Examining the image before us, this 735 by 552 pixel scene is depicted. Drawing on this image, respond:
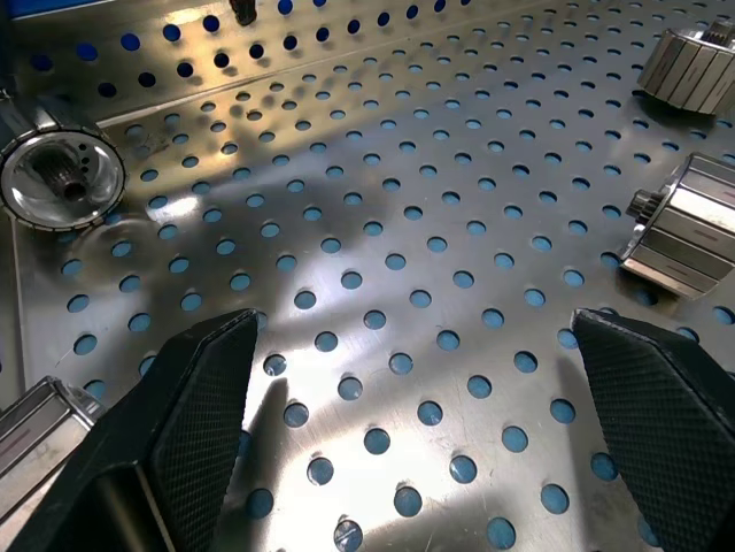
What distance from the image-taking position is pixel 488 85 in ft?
0.606

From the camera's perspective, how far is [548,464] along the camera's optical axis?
101 millimetres

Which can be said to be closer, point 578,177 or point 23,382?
point 23,382

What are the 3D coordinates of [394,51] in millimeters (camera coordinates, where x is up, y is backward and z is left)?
(99, -197, -14)

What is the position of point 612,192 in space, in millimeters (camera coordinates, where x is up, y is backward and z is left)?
(28, -149, -83)

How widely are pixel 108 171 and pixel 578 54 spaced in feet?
0.636

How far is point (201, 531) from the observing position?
2.67 inches

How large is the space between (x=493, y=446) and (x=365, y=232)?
70mm

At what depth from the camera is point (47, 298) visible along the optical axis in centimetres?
12.6

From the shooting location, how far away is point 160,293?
12.7cm

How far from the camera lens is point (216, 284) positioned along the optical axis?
0.129 metres

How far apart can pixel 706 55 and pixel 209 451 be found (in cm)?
18.9

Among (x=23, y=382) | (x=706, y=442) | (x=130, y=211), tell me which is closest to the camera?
(x=706, y=442)

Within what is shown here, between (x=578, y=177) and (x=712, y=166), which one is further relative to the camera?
(x=578, y=177)

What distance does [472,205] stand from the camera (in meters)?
0.146

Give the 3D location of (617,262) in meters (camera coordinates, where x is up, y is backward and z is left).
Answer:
(0.004, -0.134, -0.076)

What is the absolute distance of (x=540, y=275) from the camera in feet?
0.425

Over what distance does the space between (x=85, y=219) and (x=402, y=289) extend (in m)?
0.097

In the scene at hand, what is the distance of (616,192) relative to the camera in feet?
0.490

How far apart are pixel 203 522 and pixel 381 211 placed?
0.100 m

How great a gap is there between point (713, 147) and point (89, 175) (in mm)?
209

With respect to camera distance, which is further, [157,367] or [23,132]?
[23,132]

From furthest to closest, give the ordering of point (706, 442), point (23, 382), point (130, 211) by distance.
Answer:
point (130, 211)
point (23, 382)
point (706, 442)
